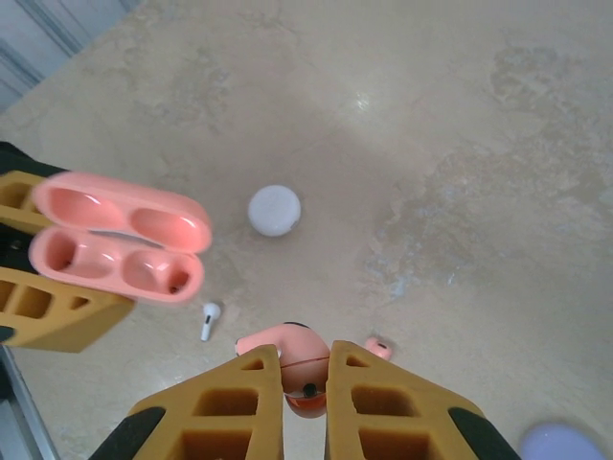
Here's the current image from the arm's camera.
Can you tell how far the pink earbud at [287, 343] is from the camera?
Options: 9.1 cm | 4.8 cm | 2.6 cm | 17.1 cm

9.1 cm

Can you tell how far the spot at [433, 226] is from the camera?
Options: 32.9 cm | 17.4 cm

32.9 cm

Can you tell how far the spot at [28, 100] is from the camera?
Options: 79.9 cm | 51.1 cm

51.1 cm

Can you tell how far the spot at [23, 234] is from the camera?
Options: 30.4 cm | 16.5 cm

16.5 cm

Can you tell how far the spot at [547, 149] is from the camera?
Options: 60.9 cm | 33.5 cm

33.5 cm

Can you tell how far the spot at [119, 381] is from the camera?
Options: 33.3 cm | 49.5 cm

33.3 cm

